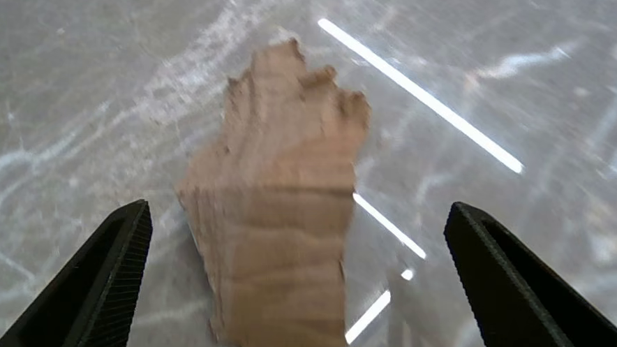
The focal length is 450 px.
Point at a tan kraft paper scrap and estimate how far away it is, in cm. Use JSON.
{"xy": [279, 216], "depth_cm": 13.6}
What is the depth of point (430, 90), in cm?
17.1
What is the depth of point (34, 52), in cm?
18.8
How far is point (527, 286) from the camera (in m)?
0.090
